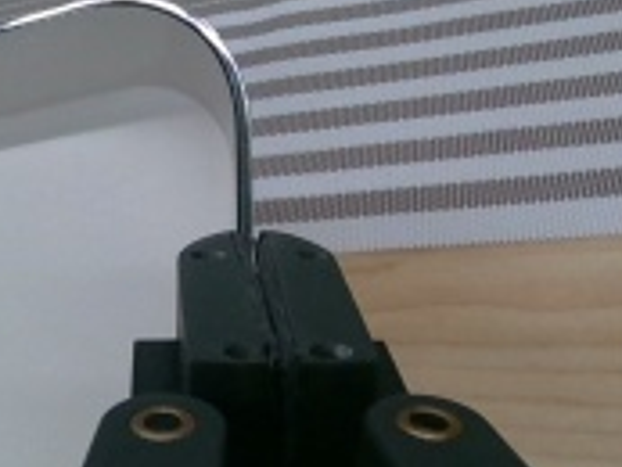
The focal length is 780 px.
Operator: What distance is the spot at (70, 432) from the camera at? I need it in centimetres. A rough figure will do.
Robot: 14
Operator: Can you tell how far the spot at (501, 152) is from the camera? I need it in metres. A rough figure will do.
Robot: 0.26
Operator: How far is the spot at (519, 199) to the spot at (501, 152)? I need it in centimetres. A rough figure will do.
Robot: 2
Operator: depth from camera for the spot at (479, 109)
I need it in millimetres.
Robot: 275
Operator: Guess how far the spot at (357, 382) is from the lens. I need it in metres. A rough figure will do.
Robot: 0.08
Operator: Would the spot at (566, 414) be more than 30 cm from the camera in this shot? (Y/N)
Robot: N
